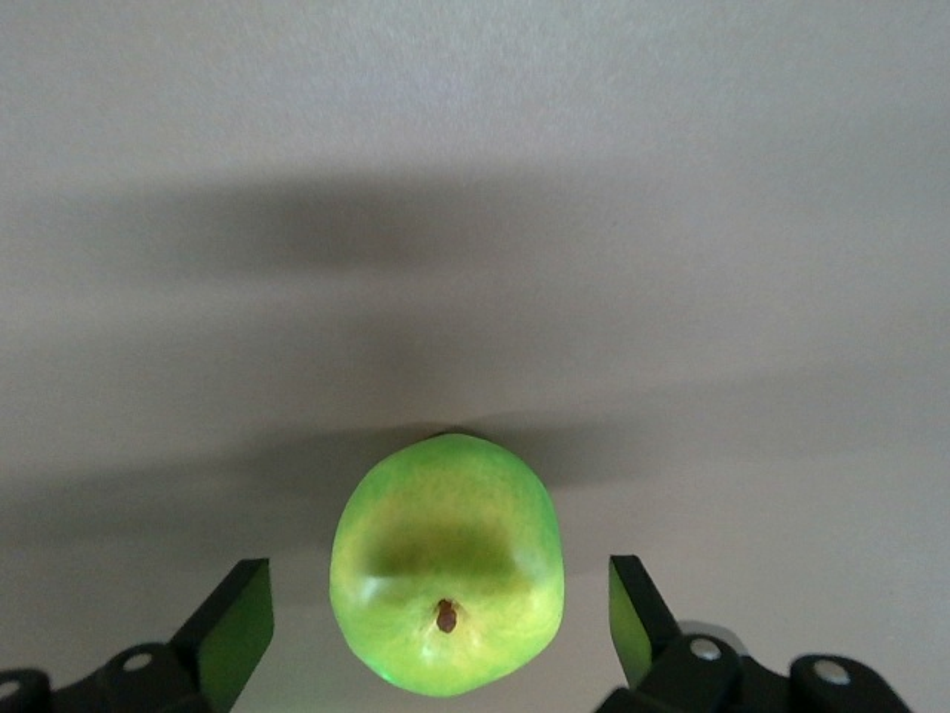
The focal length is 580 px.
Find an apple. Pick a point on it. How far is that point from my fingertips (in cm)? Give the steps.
Where the fingertips would meet: at (440, 568), depth ≈ 16.4 cm
Apple: at (447, 560), depth ≈ 17.3 cm
Ahead = object depth - fingertip depth = 17.3 - 16.4 = 0.9 cm
Right of the fingertips ≈ 0.1 cm
Down from the fingertips ≈ 0.1 cm
Total distance = √(ahead² + right² + down²) = √(0.9² + 0.1² + 0.1²) = 0.9 cm
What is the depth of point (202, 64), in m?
0.17
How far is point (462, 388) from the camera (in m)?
0.21
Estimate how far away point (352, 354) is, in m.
0.21
